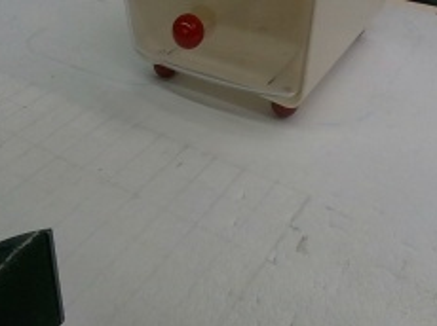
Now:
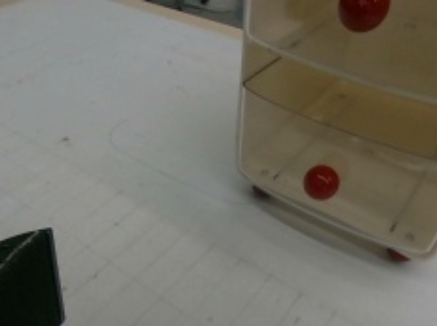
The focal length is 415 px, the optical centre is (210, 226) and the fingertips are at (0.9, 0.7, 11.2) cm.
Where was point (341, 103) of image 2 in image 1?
out of view
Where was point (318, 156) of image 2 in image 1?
[185, 8]
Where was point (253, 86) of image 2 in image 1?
out of view
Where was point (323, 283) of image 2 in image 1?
[210, 137]
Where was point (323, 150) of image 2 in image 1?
[191, 5]
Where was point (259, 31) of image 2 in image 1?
out of view
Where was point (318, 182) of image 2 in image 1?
[183, 29]
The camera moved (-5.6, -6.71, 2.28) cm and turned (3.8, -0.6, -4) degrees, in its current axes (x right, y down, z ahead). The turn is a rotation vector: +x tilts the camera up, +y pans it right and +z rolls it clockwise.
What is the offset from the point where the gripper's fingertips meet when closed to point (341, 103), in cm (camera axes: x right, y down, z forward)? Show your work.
In image 1: out of view, so can't triangulate
Depth ≈ 19.3 cm
Right of the camera = (x − centre x) × depth ÷ focal length = (341 − 210) × 19.3 ÷ 415 = 6.1 cm
Down from the camera = (y − centre y) × depth ÷ focal length = (103 − 226) × 19.3 ÷ 415 = -5.7 cm
Offset = (right, down, depth) − fingertips = (6.1, -5.7, 19.3) − (0.9, 0.7, 11.2) = (5.2, -6.4, 8.1) cm
Is that point where the fingertips would close? no
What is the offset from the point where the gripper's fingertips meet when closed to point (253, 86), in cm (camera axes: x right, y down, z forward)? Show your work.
In image 1: out of view, so can't triangulate
Depth ≈ 21.6 cm
Right of the camera = (x − centre x) × depth ÷ focal length = (253 − 210) × 21.6 ÷ 415 = 2.2 cm
Down from the camera = (y − centre y) × depth ÷ focal length = (86 − 226) × 21.6 ÷ 415 = -7.3 cm
Offset = (right, down, depth) − fingertips = (2.2, -7.3, 21.6) − (0.9, 0.7, 11.2) = (1.3, -8.0, 10.4) cm
Is that point where the fingertips would close? no
